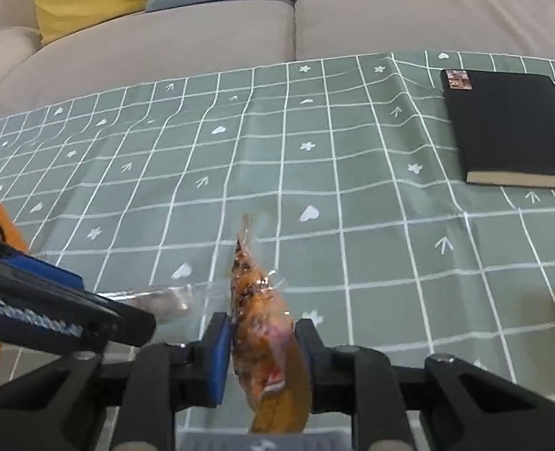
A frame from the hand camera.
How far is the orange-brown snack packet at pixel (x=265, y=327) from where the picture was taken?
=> About 12.9cm from the camera.
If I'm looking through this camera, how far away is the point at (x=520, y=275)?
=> Estimated at 26.2cm.
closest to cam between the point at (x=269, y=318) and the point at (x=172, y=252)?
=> I'd say the point at (x=269, y=318).
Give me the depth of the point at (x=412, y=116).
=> Depth: 41.2cm.
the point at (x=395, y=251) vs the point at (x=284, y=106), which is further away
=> The point at (x=284, y=106) lies farther out.
